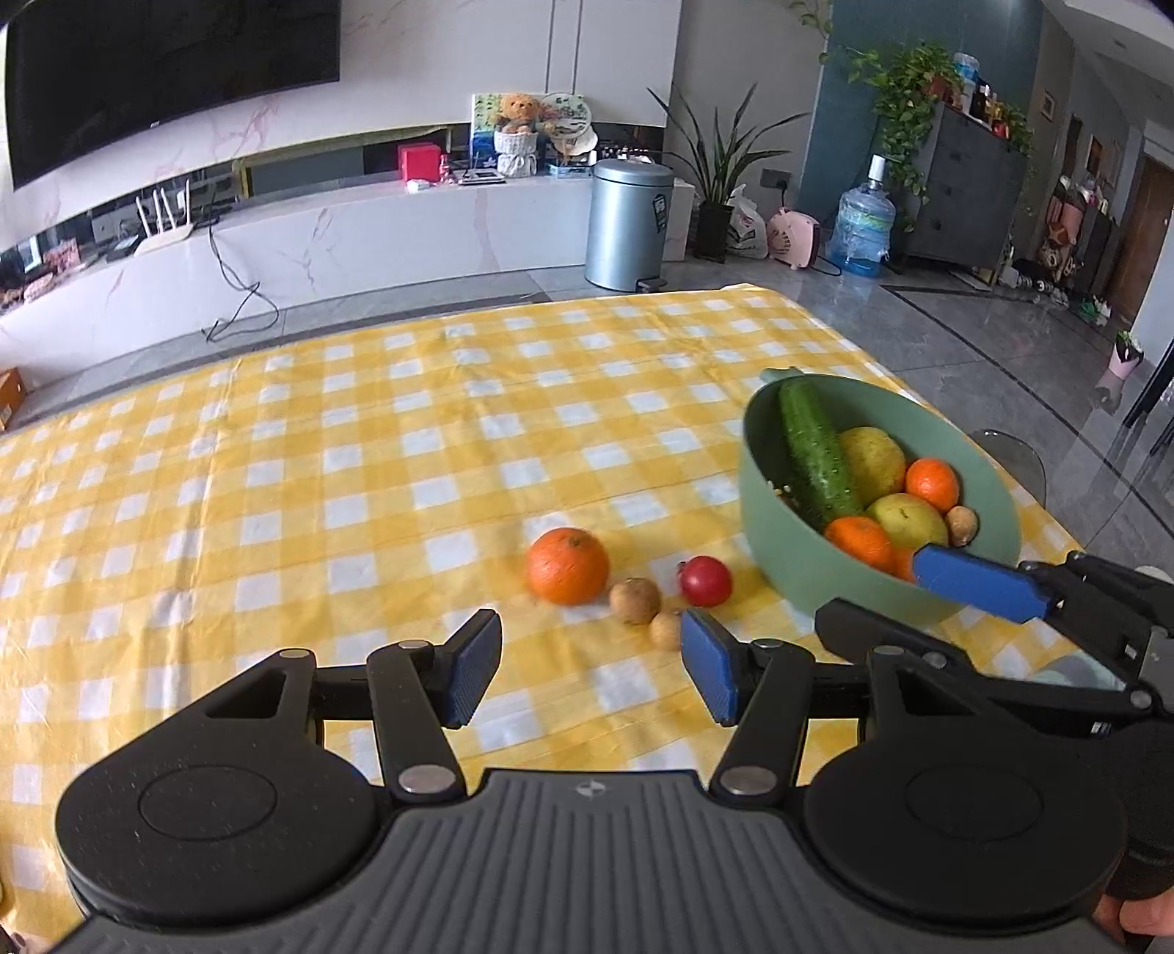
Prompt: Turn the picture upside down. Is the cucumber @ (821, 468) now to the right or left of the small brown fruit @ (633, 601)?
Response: Left.

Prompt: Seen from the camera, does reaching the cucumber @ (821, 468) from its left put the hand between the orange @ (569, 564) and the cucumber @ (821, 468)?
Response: Yes.

